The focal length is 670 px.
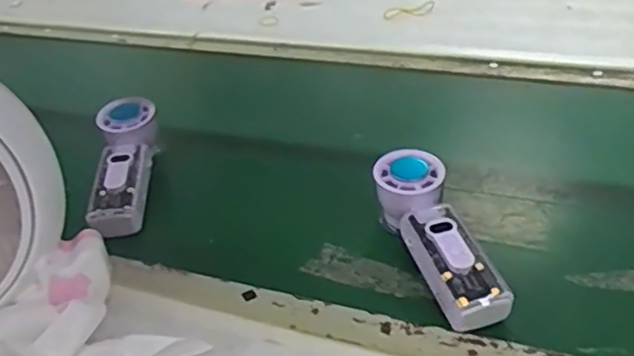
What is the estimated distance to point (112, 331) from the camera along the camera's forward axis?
483 mm

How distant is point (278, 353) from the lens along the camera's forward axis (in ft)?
1.546

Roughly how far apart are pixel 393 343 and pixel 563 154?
17.33 inches

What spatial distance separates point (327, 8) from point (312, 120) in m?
0.215

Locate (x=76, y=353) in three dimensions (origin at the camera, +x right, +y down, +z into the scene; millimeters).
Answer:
(-163, 119, 452)

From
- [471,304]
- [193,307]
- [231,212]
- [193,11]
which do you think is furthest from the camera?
[193,11]

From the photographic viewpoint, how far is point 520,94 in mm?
814

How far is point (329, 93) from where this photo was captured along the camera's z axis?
2.950 ft

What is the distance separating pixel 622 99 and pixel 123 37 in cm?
71.7

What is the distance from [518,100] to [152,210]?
0.456m

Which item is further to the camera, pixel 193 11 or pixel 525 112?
pixel 193 11

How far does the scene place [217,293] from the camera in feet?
1.733

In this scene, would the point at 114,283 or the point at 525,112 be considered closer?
the point at 114,283

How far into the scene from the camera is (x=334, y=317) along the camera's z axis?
500mm

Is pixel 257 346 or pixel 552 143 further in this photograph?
pixel 552 143

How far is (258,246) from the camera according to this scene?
0.649 metres

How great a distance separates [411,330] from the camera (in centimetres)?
48.4

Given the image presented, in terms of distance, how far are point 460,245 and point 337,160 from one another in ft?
0.674

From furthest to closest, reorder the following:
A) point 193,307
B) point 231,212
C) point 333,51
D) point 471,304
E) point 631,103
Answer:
point 333,51, point 631,103, point 231,212, point 193,307, point 471,304

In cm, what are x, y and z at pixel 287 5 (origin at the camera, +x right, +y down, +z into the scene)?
(-4.7, -27.3, 105.9)

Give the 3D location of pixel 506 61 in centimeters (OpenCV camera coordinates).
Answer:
(23.8, -14.7, 84.1)

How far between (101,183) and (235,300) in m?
0.194

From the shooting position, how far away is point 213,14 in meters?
1.049
